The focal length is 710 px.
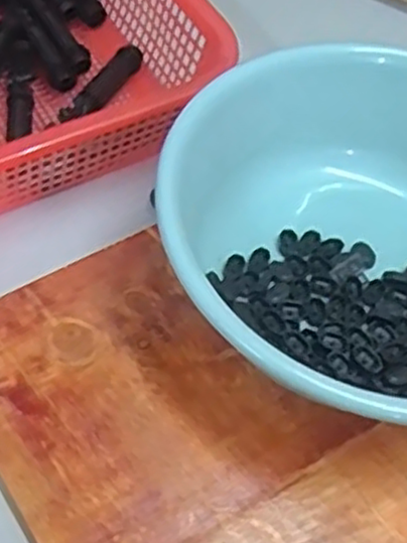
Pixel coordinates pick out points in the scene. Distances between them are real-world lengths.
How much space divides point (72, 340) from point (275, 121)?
214 millimetres

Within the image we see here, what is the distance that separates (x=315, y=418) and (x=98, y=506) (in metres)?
0.159

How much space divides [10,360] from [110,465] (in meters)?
0.104

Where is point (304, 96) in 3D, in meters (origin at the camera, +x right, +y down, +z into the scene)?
(0.070, -0.122, 0.522)

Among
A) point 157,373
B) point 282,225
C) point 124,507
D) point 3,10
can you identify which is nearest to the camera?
point 124,507

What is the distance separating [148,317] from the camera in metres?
0.518

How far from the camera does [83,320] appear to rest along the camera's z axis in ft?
1.666

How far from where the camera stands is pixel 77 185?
596 mm

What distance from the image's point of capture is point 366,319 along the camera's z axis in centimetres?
52.5

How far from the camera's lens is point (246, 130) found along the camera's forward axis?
52.7 cm

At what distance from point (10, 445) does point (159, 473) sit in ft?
0.327

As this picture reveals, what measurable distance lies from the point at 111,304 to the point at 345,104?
8.66 inches

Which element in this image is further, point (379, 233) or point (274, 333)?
point (379, 233)

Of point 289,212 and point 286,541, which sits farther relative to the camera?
point 289,212

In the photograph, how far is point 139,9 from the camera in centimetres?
68.3

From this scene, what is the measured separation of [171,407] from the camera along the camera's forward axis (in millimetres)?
481

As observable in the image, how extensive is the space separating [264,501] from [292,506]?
1.8 cm

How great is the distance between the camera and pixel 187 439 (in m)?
0.468

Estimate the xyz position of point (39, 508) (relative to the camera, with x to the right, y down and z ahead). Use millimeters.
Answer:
(-103, 149, 431)

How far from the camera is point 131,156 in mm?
600

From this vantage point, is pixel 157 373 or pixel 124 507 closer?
pixel 124 507

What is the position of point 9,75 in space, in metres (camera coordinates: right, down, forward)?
(-0.171, -0.172, 0.632)

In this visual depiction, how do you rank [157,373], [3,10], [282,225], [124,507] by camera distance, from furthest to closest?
[3,10] > [282,225] > [157,373] > [124,507]
